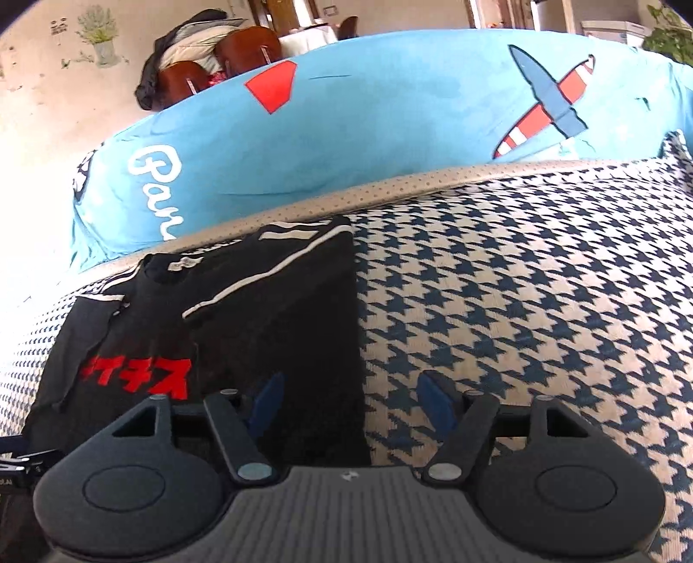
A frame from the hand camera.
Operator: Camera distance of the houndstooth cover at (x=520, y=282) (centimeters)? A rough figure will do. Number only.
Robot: 19
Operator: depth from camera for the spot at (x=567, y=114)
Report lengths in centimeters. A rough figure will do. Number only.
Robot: 25
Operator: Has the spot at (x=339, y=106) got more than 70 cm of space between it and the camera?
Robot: no
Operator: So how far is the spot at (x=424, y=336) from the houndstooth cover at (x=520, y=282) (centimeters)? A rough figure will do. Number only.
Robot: 8
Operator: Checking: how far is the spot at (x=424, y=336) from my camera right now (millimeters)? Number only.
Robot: 183
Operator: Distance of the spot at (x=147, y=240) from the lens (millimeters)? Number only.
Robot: 369
